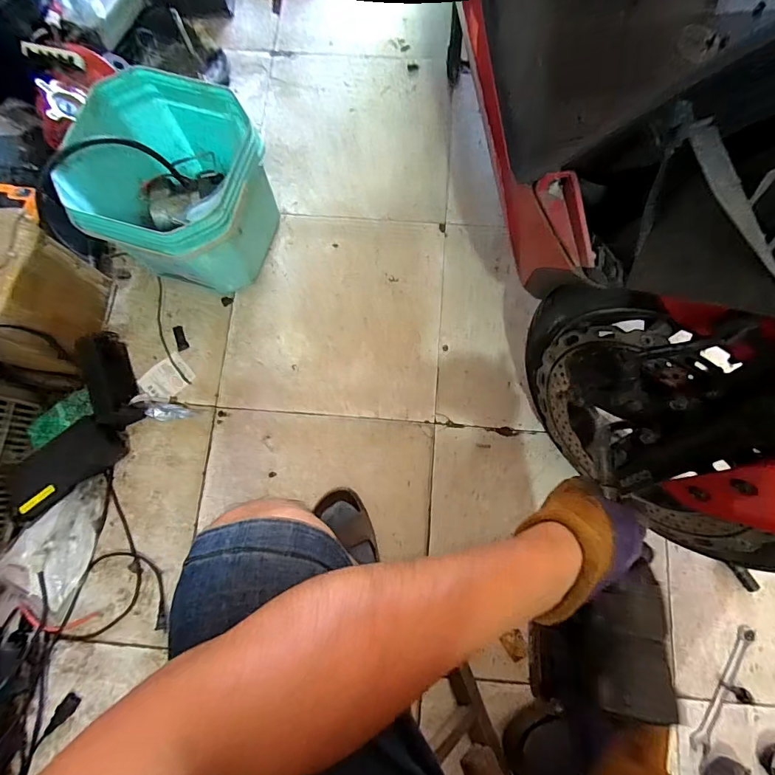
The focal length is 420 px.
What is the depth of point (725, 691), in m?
0.662
